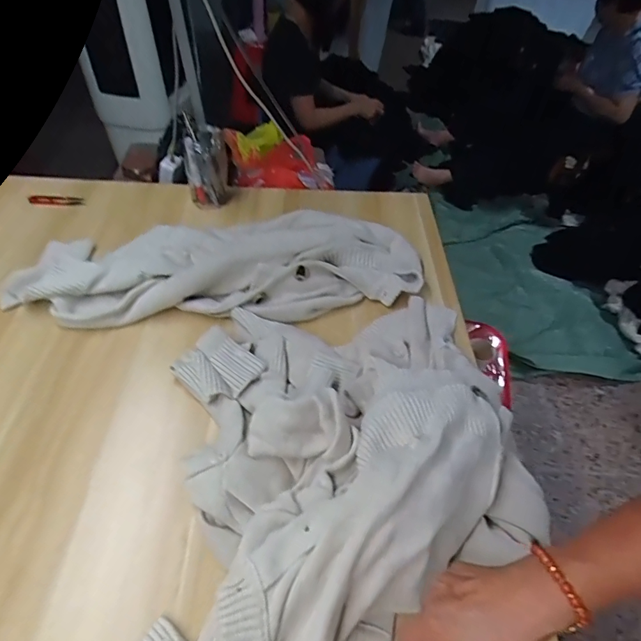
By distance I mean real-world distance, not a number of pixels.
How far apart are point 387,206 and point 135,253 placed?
53.7 cm

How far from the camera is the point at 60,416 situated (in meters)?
0.611

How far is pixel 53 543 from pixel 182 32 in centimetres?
80.1

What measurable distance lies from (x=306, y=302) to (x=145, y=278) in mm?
273

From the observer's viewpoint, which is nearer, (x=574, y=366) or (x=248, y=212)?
(x=248, y=212)

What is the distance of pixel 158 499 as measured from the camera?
1.780 ft

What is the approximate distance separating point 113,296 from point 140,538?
40.6 centimetres

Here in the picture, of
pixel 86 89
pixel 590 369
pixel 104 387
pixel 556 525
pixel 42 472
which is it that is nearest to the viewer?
pixel 42 472

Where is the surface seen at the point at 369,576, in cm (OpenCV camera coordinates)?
(4.8, 25.2, 42.6)

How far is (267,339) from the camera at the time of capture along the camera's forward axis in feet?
2.286

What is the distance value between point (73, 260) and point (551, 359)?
4.988 feet

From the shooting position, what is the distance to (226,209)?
0.930 m

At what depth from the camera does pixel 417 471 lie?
0.466m

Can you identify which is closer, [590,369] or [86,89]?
[590,369]

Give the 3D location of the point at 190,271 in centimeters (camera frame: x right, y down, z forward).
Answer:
(-22.4, -8.4, 74.7)

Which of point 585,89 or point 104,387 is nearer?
point 104,387

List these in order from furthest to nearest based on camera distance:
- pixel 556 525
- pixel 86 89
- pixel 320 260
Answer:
1. pixel 86 89
2. pixel 556 525
3. pixel 320 260

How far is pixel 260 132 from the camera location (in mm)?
1179

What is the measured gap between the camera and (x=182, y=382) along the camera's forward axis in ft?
2.105

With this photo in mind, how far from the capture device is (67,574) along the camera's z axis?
1.645ft

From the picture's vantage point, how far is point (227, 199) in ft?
3.138

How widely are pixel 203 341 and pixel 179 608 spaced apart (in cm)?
33.2

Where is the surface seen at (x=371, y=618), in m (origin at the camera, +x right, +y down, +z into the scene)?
(0.055, 0.321, 0.465)
